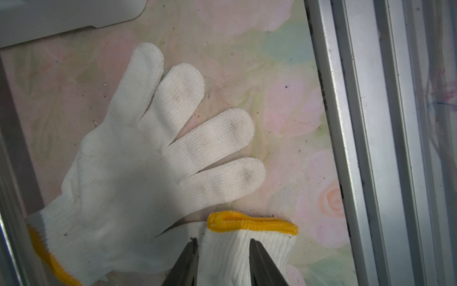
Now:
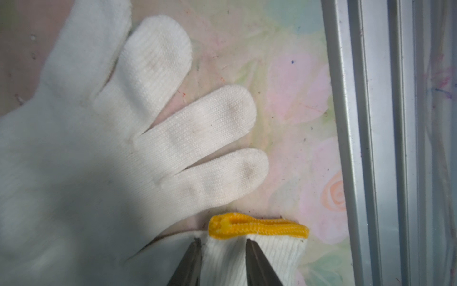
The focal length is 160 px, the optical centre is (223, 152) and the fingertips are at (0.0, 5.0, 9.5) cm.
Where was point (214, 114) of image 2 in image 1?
[220, 131]
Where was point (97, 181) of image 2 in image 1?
[137, 178]
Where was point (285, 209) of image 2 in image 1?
[283, 211]
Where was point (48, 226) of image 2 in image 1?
[106, 207]
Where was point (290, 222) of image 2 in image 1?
[281, 220]
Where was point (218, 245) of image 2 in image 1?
[214, 237]
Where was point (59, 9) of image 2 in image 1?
[121, 66]
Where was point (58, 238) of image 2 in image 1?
[111, 217]
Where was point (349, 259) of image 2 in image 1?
[351, 266]
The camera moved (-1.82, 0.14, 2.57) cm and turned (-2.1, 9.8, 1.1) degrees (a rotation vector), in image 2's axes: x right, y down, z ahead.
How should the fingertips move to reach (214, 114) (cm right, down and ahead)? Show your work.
Match in image 1: (220, 131)
Lens distortion: small
Without the rotation = (220, 131) rotated by (2.1, -9.8, -1.1) degrees = (192, 125)
Shift in x = 192 - 214 = -22 px
Pixels from centre = 192 - 223 = -31 px
Depth = (focal length * move right - pixels from centre * move ahead) / shift = (160 * (-1.82) - (-31) * 2.57) / (-22) = (-291.2 - (-79.67)) / (-22) = -211.53 / (-22) = 9.6 cm
Right of the camera = (x - centre x) * depth / focal length = (214 - 223) * 9.6 / 160 = -0.5 cm
Down from the camera = (y - centre y) * depth / focal length = (114 - 152) * 9.6 / 160 = -2.3 cm
Offset = (right, down, depth) - fingertips = (-0.5, -2.3, 9.6) - (0.0, 5.0, 9.5) = (-0.5, -7.3, 0.1) cm
If I closed now, would that point be between the fingertips? no
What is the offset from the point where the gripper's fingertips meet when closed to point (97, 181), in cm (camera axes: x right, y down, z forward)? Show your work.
Match in image 1: (137, 178)
Lens distortion: small
Without the rotation = (137, 178) rotated by (2.1, -9.8, -1.1) degrees = (99, 177)
Shift in y = 177 - 181 = -4 px, too small to triangulate
Depth ≈ 8.7 cm
Right of the camera ≈ -6.9 cm
Down from the camera ≈ 1.4 cm
Offset = (right, down, depth) - fingertips = (-6.9, 1.4, 8.7) - (0.0, 5.0, 9.5) = (-6.9, -3.6, -0.8) cm
If I closed now, would that point be between the fingertips? no
